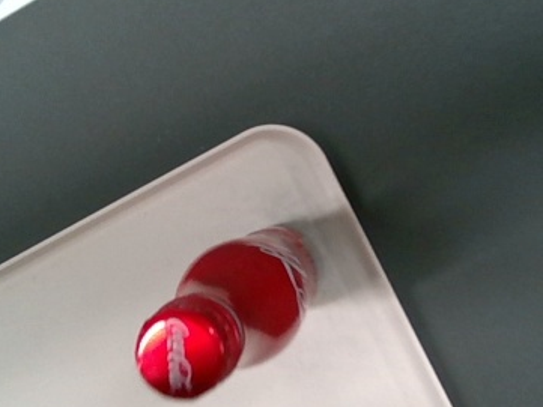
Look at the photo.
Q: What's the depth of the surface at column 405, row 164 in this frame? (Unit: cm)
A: About 32.6 cm.
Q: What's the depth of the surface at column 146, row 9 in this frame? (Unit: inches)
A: Approximately 13.5 in.
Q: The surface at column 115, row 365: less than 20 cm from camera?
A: nope
